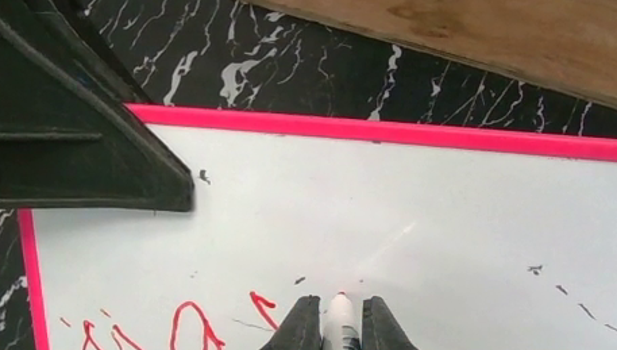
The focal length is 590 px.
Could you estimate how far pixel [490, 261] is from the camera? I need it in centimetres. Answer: 17.1 cm
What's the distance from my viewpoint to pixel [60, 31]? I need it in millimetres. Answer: 206 mm
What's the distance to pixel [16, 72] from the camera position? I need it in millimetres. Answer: 196 mm
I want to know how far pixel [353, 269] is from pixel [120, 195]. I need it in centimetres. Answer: 8.2 cm
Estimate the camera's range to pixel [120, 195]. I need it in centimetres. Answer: 20.0 cm
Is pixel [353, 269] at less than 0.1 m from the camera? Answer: No
